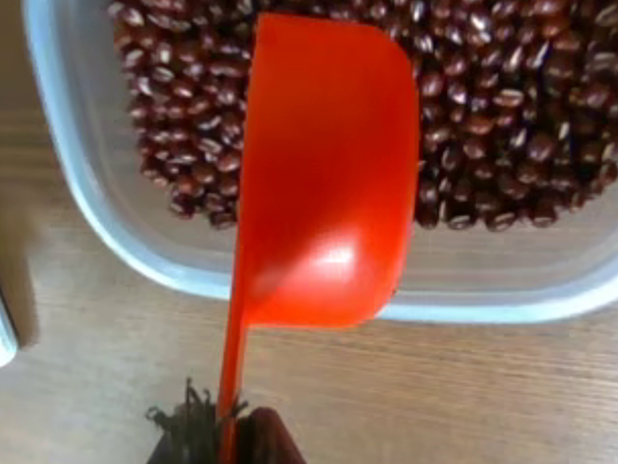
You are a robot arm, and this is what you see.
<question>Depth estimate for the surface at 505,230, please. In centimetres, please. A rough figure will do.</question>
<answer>From where the picture was taken, the surface at 505,230 is about 18cm away.</answer>
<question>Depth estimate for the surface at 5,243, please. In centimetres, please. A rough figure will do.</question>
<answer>From where the picture was taken, the surface at 5,243 is about 32cm away.</answer>
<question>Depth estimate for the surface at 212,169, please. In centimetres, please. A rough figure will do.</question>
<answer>From where the picture was taken, the surface at 212,169 is about 20cm away.</answer>
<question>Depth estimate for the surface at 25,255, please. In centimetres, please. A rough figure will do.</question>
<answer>From where the picture was taken, the surface at 25,255 is about 32cm away.</answer>
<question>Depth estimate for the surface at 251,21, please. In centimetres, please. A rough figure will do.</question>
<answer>From where the picture was taken, the surface at 251,21 is about 18cm away.</answer>
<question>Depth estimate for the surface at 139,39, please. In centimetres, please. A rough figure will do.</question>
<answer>From where the picture was taken, the surface at 139,39 is about 18cm away.</answer>
